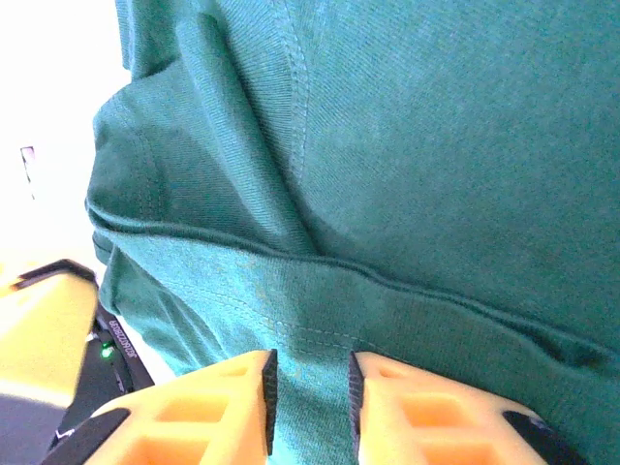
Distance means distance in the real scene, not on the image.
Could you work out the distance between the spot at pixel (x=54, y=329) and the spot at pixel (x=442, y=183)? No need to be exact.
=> About 5 in.
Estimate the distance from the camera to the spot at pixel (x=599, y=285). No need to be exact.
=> Roughly 2 in from the viewpoint.
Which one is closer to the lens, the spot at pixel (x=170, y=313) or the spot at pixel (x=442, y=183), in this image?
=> The spot at pixel (x=442, y=183) is closer to the camera.
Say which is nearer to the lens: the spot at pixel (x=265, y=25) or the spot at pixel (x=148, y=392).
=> the spot at pixel (x=148, y=392)
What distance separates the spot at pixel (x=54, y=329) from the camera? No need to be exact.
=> It's 5 in away.
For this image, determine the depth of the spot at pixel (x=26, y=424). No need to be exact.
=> I'd say 5 in.
